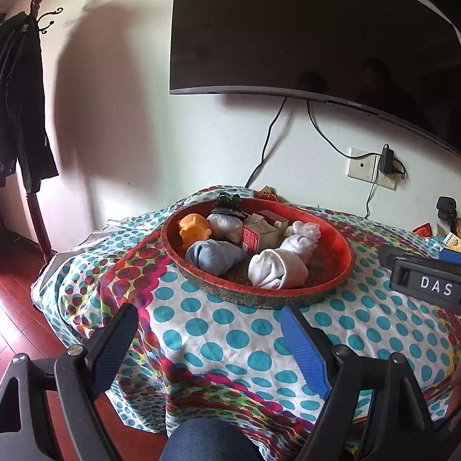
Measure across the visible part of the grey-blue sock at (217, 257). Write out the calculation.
Physical size ≈ 6.7 cm
Edges: (191, 246), (235, 265)
Size in pixels = sqrt((235 - 191)^2 + (265 - 246)^2) = 48 px
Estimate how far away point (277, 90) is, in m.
0.395
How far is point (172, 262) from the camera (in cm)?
33.0
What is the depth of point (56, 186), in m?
0.958
